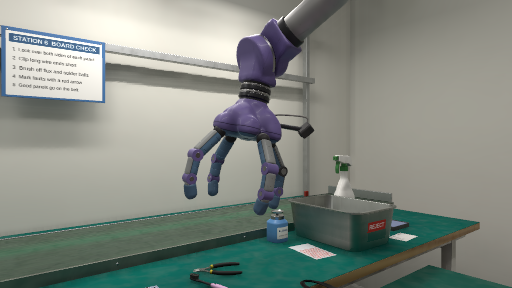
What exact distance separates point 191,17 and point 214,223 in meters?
0.980

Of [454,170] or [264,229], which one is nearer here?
[264,229]

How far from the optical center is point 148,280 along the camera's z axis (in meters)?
0.812

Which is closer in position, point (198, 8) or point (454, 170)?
point (198, 8)

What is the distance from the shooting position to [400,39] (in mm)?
2136

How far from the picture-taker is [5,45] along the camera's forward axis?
1137 millimetres

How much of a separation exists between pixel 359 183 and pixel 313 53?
0.918m

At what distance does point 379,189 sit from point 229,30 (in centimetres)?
135.6

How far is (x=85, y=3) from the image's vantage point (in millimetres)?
1364

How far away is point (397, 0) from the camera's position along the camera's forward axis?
84.65 inches

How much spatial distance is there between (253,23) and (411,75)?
3.246ft

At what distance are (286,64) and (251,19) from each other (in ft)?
4.358

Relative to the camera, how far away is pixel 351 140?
2.416 m

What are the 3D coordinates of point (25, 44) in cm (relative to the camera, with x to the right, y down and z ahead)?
(-77.1, -33.3, 117.0)

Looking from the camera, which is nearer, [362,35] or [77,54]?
[77,54]

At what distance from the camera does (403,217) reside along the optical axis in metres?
1.489

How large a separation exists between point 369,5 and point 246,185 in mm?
1453

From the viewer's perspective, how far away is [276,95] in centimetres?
199.4

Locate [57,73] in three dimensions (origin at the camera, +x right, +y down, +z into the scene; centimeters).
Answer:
(-69.8, -24.8, 123.0)

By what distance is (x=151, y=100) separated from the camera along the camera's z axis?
1.532 metres

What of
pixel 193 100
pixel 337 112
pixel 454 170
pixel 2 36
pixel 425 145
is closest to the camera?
pixel 2 36

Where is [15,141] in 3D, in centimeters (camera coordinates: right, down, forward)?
(-84.2, -0.9, 122.5)

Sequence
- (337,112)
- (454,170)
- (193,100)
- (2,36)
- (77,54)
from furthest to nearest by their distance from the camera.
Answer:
(337,112)
(454,170)
(193,100)
(77,54)
(2,36)
